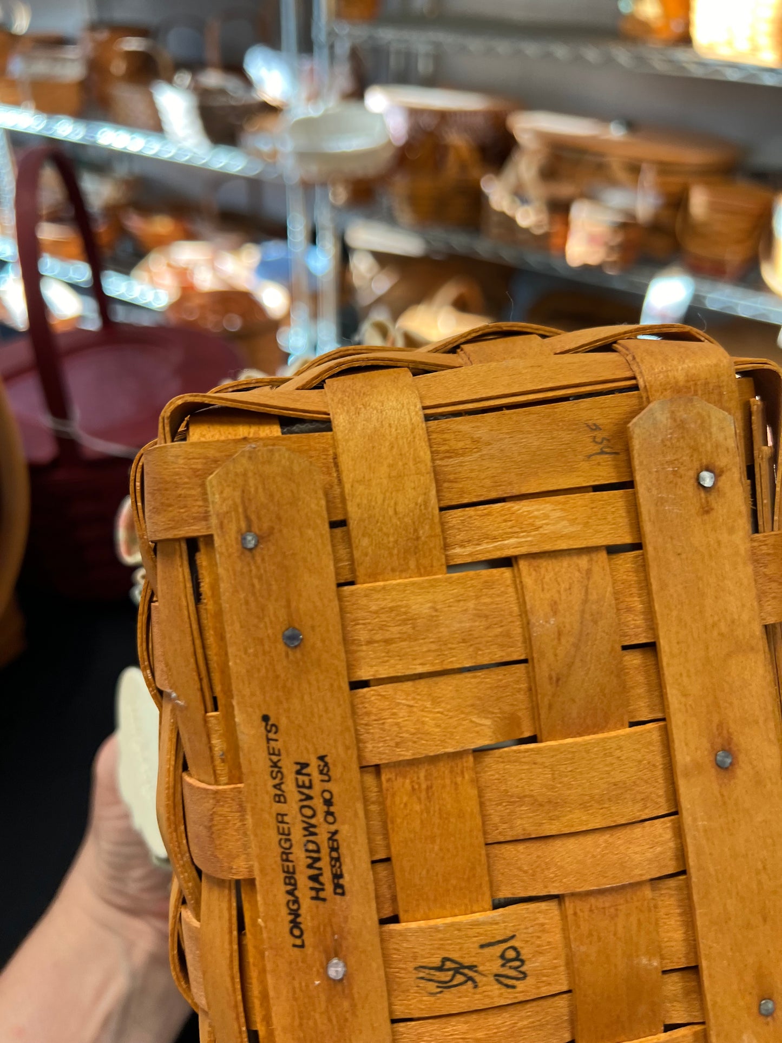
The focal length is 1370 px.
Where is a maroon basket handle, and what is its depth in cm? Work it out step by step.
Location: (34, 276)
Edges: (44, 145), (63, 455)
Size in the image = √((63 - 44)² + (455 - 145)²) = 311 px
Physical size ≈ 29.8 cm
Depth = focal length · physical size / size in the image = 1370 · 29.8 / 311 = 131.3 cm
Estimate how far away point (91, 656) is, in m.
1.348
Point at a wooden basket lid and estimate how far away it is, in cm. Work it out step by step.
Location: (623, 139)
Edges: (508, 122), (737, 157)
Size in the image = √((737 - 508)² + (157 - 122)²) = 232 px
Physical size ≈ 34.9 cm
Depth = focal length · physical size / size in the image = 1370 · 34.9 / 232 = 206.1 cm
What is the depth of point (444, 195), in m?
2.270
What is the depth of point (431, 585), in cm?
93.6
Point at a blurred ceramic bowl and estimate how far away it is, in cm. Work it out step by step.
Location: (341, 143)
Edges: (291, 144), (392, 142)
Size in the image = √((392 - 291)² + (144 - 142)²) = 101 px
Physical size ≈ 13.3 cm
Depth = focal length · physical size / size in the image = 1370 · 13.3 / 101 = 180.4 cm
